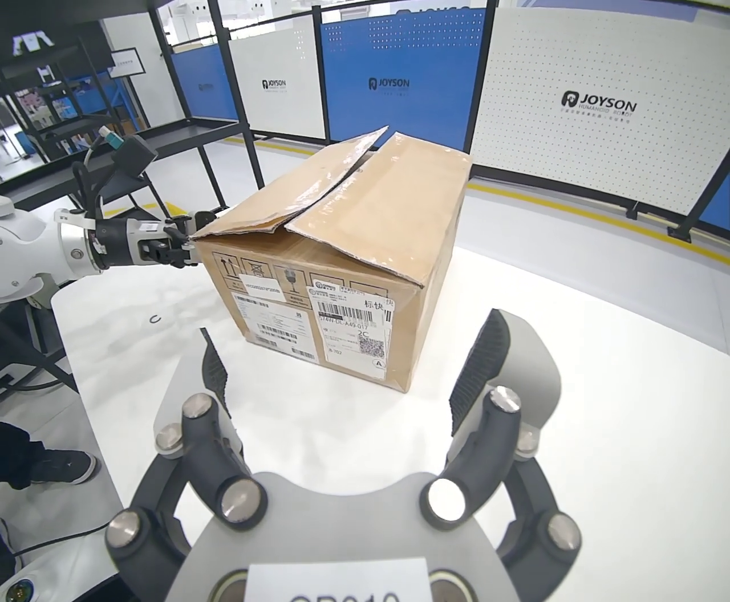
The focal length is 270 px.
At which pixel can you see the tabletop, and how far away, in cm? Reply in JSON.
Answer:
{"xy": [608, 365], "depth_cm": 32.4}

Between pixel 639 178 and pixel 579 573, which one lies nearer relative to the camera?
pixel 579 573

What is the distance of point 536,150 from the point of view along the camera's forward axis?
1.838m

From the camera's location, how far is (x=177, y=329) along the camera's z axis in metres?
0.414

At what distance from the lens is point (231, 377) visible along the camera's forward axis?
1.149 ft

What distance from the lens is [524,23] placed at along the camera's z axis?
145.0 cm

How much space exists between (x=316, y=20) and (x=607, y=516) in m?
3.271

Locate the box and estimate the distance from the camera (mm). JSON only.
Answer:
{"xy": [354, 229], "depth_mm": 231}

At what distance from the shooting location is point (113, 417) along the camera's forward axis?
12.62 inches

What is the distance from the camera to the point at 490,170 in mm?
2107

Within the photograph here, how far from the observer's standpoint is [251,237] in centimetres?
26.5

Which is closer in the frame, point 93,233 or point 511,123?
point 93,233

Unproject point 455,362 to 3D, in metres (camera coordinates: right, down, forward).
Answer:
(0.127, 0.072, 0.344)

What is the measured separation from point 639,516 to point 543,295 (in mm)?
280

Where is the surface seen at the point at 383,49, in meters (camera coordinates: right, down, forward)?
(0.243, -2.014, 2.006)

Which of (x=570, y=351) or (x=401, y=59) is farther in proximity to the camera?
(x=401, y=59)

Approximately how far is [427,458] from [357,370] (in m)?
0.113

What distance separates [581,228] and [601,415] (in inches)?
72.97

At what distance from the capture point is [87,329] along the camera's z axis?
0.424 m
